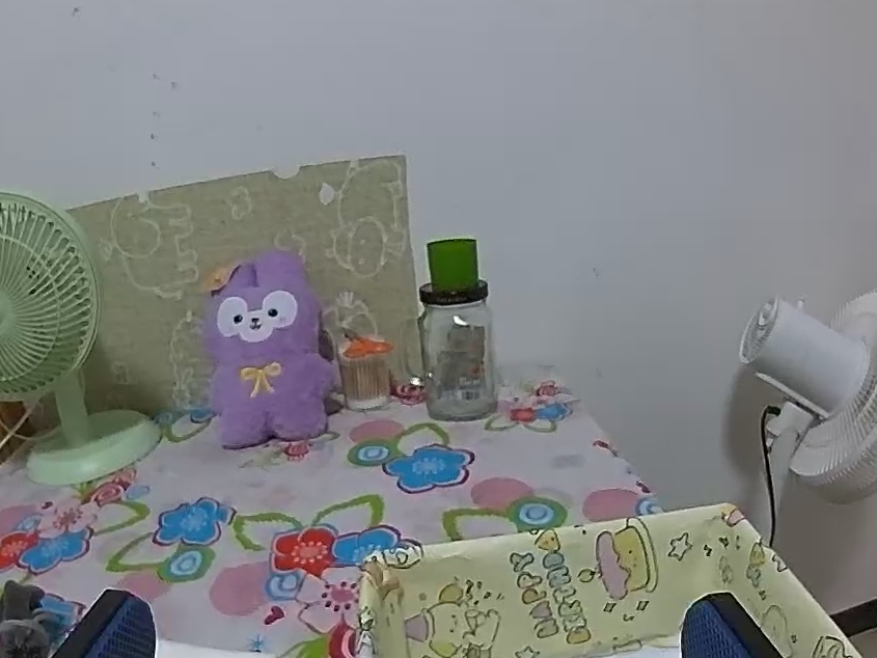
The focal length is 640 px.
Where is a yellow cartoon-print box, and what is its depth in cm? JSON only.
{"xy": [441, 610], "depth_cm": 31.2}
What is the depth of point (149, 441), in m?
0.702
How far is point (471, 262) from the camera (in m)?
0.637
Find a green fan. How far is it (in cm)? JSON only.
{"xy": [3, 282], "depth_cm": 50.0}
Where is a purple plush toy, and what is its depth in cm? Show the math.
Position in the image: (274, 381)
Opposite edges: (210, 355), (318, 341)
Size in the image = sqrt((318 - 210)^2 + (355 - 341)^2) = 109 px
True size: about 12.2 cm
Distance = focal length * true size / size in the image = 640 * 12.2 / 109 = 71.6 cm
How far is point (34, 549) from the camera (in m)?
0.508
